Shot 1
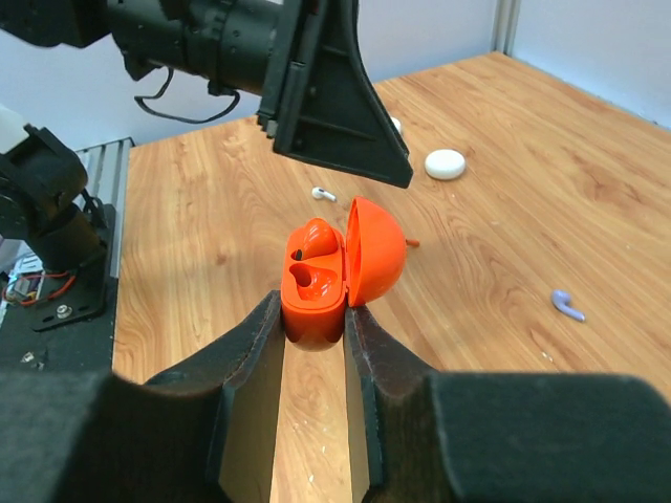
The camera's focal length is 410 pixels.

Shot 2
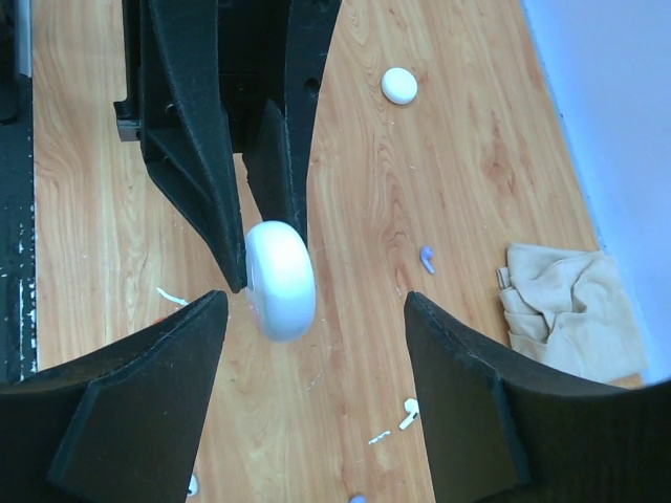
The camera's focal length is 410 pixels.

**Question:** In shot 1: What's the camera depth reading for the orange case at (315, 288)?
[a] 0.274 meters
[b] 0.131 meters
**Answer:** b

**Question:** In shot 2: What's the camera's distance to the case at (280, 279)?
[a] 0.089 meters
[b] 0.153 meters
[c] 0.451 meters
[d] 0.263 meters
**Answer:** b

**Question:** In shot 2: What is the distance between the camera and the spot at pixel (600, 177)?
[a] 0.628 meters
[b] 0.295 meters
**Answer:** a

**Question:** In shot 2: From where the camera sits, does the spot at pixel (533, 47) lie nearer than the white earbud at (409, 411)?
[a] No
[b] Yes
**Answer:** a

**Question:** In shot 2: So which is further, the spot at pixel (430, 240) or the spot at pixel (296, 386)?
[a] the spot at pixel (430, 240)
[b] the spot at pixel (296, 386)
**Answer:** a

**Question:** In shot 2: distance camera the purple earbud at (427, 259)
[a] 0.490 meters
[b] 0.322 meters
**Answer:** a

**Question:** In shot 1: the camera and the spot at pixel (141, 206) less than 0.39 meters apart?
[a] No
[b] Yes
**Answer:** a

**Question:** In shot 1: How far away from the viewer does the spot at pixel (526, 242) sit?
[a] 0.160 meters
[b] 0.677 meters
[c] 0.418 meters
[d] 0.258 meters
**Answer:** c

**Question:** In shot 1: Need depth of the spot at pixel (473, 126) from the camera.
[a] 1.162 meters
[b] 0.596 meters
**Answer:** b

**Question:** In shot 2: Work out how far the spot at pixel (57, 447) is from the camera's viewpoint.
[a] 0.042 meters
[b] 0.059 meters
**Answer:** b

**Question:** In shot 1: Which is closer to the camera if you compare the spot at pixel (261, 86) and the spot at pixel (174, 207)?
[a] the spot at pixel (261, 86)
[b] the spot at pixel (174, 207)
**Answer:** a

